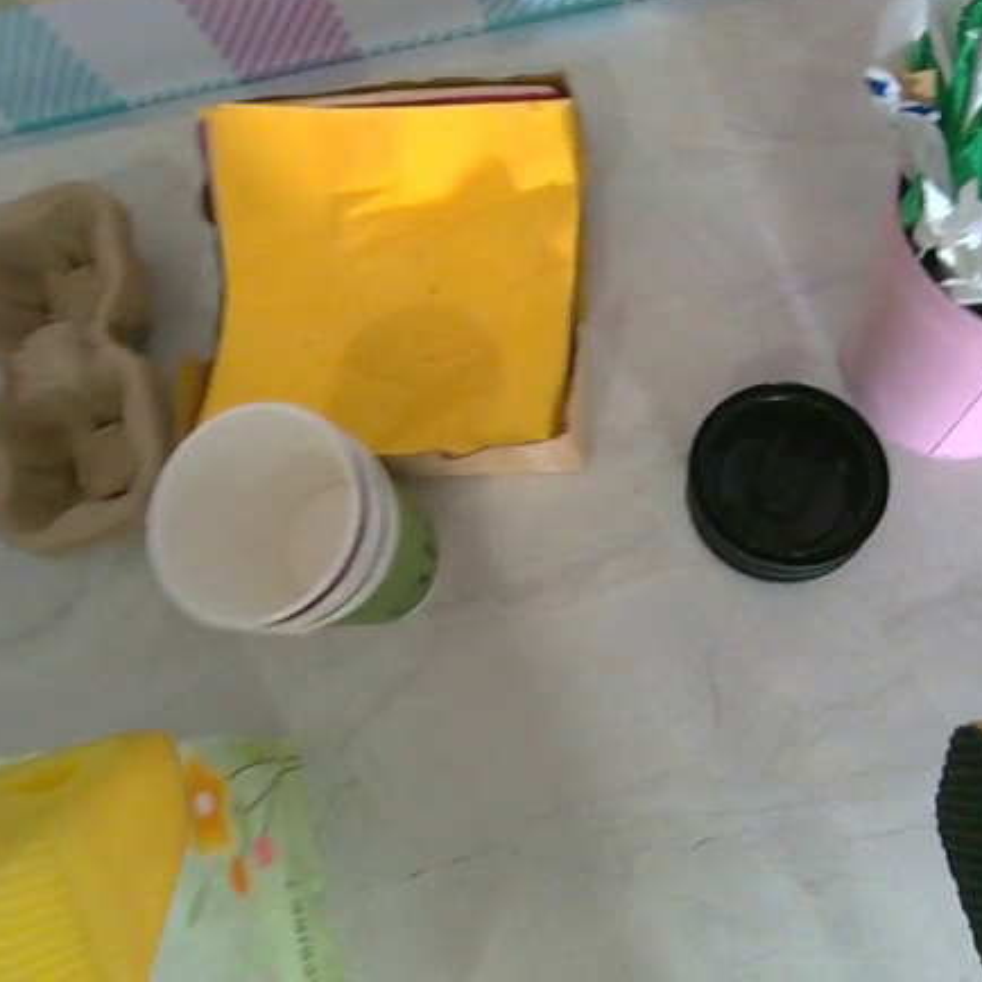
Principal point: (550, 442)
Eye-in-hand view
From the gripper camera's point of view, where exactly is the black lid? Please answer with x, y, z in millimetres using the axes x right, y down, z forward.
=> (111, 18, 416)
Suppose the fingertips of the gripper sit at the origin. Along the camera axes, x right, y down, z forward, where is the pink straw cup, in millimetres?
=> (148, -67, 214)
